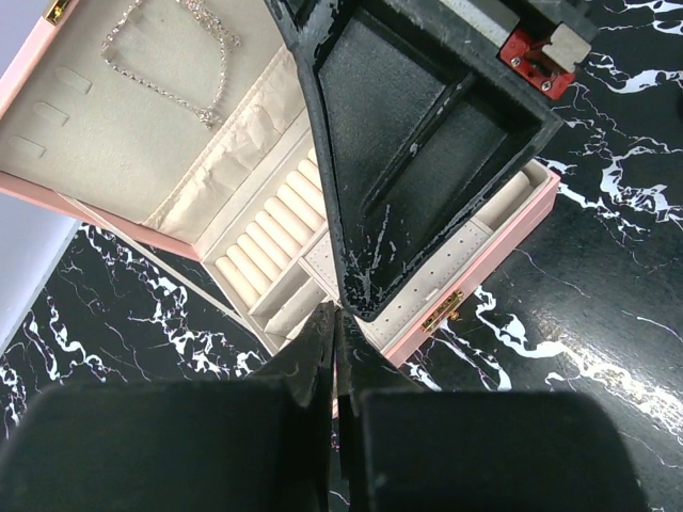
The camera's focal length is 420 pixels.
The depth of the spot at pixel (x=536, y=261) is 33.1 cm.
The distance between the lens and the spot at pixel (x=199, y=101) is 29.1 cm.
The depth of the spot at pixel (x=383, y=89) is 11.1 cm.
Depth comparison of the spot at pixel (x=511, y=380) and the spot at pixel (x=440, y=236): the farther is the spot at pixel (x=511, y=380).
The z-distance from the camera to the spot at pixel (x=615, y=140) is 32.3 cm.
The distance from the spot at pixel (x=440, y=236) to the spot at pixel (x=511, y=380) is 25.0 cm.
The depth of the spot at pixel (x=199, y=159) is 31.5 cm.
Taking depth into account, the spot at pixel (x=383, y=89) and the spot at pixel (x=199, y=159) are 24.0 cm apart.
